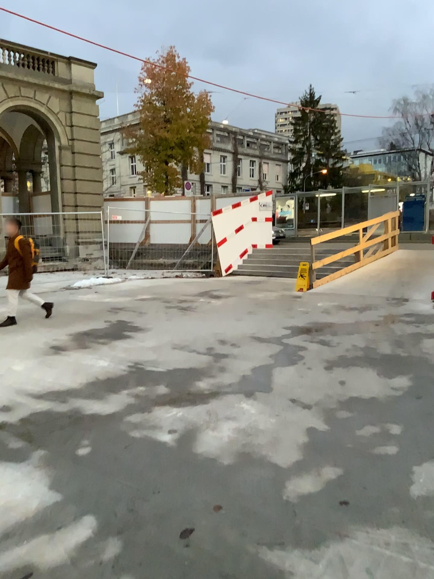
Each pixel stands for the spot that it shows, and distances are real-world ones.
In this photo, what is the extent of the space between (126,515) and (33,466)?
873 mm

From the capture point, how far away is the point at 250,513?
2406mm

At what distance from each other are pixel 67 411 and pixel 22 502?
1.25 metres

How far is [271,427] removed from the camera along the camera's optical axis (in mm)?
3412

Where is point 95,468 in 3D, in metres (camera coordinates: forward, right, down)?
(2.92, -0.74, 1.12)

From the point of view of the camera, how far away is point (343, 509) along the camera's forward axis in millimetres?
2414

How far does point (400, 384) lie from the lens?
411cm

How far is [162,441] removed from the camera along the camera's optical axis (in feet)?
10.7

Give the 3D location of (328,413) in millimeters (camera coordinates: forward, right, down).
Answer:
(3598, 837, 979)

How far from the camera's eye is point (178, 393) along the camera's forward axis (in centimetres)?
418

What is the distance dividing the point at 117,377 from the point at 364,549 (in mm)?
3018

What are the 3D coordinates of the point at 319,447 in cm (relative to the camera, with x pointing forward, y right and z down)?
(307, 66, 105)

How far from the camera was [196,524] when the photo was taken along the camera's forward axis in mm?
2340

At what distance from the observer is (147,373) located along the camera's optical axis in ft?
15.7

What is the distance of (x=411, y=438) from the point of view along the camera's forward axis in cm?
314
